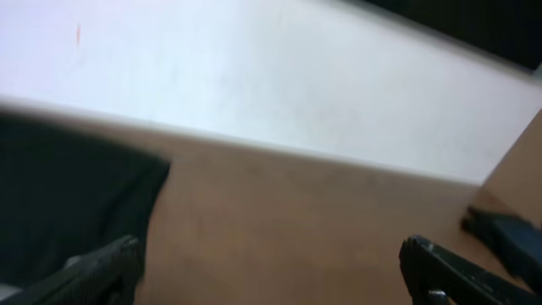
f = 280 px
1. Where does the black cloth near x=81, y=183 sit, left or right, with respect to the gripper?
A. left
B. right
A.
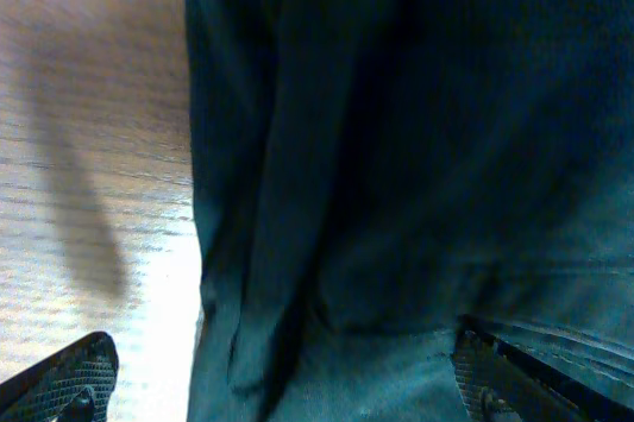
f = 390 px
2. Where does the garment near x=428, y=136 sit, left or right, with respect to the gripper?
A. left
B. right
B.
